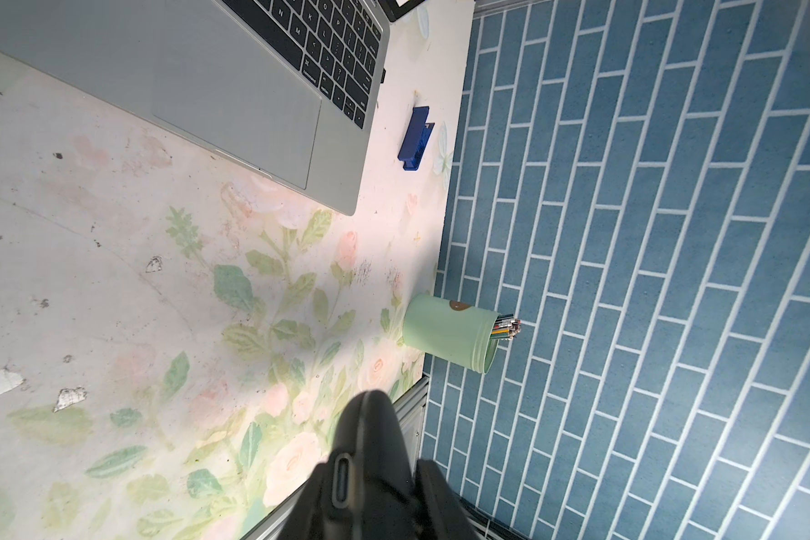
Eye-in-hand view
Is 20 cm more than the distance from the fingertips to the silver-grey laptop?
no

